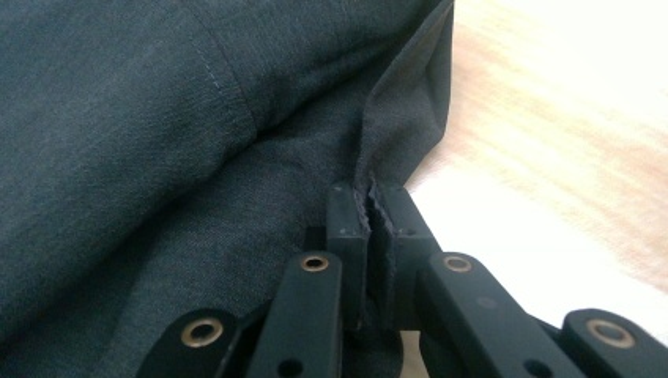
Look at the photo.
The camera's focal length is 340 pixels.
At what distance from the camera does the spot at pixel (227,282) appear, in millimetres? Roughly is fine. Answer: 86
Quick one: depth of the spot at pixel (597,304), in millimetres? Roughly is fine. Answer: 98
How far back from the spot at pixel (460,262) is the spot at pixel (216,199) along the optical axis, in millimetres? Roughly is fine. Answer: 27
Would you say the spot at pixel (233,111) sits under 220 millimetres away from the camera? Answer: yes
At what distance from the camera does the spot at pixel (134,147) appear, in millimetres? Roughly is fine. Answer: 81
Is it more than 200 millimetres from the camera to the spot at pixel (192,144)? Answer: no
